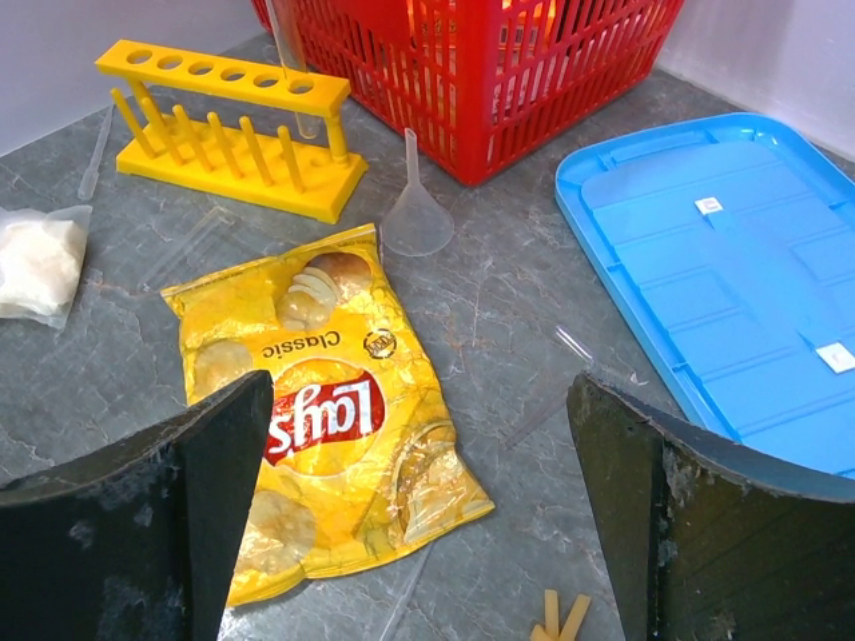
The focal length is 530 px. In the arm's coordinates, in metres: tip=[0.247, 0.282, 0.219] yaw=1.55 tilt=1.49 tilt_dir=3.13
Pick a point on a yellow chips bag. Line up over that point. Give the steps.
Yellow chips bag: at (364, 480)
Going straight down, the gripper lands at: (433, 539)
Offset right in the picture ≈ -0.044 m
Offset up in the picture ≈ 0.037 m
Picture right, in the arm's axes = (cos(yaw), sin(yaw)) = (cos(1.55), sin(1.55)) = (0.021, 1.000)
Picture up, in the arm's axes = (-sin(yaw), cos(yaw)) = (-1.000, 0.021)
Move = offset right × picture right + offset up × picture up = -0.044 × (0.021, 1.000) + 0.037 × (-1.000, 0.021) = (-0.038, -0.043) m
New position = tip + move = (0.247, 0.282) + (-0.038, -0.043) = (0.209, 0.239) m
Length of the move = √((-0.038)² + (-0.043)²) = 0.057 m
Already lined up (within 0.02 m)? 0.057 ≥ 0.02, so no
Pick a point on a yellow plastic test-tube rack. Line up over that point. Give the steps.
Yellow plastic test-tube rack: at (277, 172)
Going straight down, the gripper lands at: (433, 539)
Offset right in the picture ≈ -0.137 m
Offset up in the picture ≈ 0.315 m
Picture right, in the arm's axes = (cos(yaw), sin(yaw)) = (cos(1.55), sin(1.55)) = (0.021, 1.000)
Picture up, in the arm's axes = (-sin(yaw), cos(yaw)) = (-1.000, 0.021)
Move = offset right × picture right + offset up × picture up = -0.137 × (0.021, 1.000) + 0.315 × (-1.000, 0.021) = (-0.318, -0.130) m
New position = tip + move = (0.247, 0.282) + (-0.318, -0.130) = (-0.071, 0.152) m
Length of the move = √((-0.318)² + (-0.130)²) = 0.344 m
Already lined up (within 0.02 m)? 0.344 ≥ 0.02, so no
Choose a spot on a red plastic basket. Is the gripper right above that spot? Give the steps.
Red plastic basket: at (434, 66)
Going straight down, the gripper lands at: (433, 539)
Offset right in the picture ≈ 0.010 m
Offset up in the picture ≈ 0.302 m
Picture right, in the arm's axes = (cos(yaw), sin(yaw)) = (cos(1.55), sin(1.55)) = (0.021, 1.000)
Picture up, in the arm's axes = (-sin(yaw), cos(yaw)) = (-1.000, 0.021)
Move = offset right × picture right + offset up × picture up = 0.010 × (0.021, 1.000) + 0.302 × (-1.000, 0.021) = (-0.302, 0.016) m
New position = tip + move = (0.247, 0.282) + (-0.302, 0.016) = (-0.055, 0.298) m
Length of the move = √((-0.302)² + 0.016²) = 0.302 m
Lined up (within 0.02 m)? 0.302 ≥ 0.02, so no
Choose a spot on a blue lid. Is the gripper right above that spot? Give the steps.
Blue lid: at (714, 223)
Going straight down, the gripper lands at: (433, 539)
Offset right in the picture ≈ 0.240 m
Offset up in the picture ≈ 0.243 m
Picture right, in the arm's axes = (cos(yaw), sin(yaw)) = (cos(1.55), sin(1.55)) = (0.021, 1.000)
Picture up, in the arm's axes = (-sin(yaw), cos(yaw)) = (-1.000, 0.021)
Move = offset right × picture right + offset up × picture up = 0.240 × (0.021, 1.000) + 0.243 × (-1.000, 0.021) = (-0.238, 0.245) m
New position = tip + move = (0.247, 0.282) + (-0.238, 0.245) = (0.009, 0.527) m
Length of the move = √((-0.238)² + 0.245²) = 0.342 m
Lined up (within 0.02 m)? 0.342 ≥ 0.02, so no
